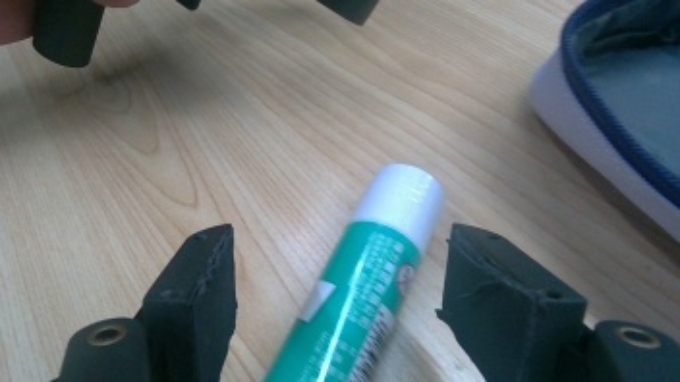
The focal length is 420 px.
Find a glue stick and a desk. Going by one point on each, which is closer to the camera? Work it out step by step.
Glue stick: at (350, 323), depth ≈ 10.9 cm
Desk: at (89, 174), depth ≈ 18.0 cm
Depths: 10.9 < 18.0
Closer: glue stick
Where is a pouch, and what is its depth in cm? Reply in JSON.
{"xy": [638, 124], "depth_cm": 15.0}
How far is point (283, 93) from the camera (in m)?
0.20
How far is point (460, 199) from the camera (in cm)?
15.5
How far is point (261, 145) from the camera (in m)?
0.18
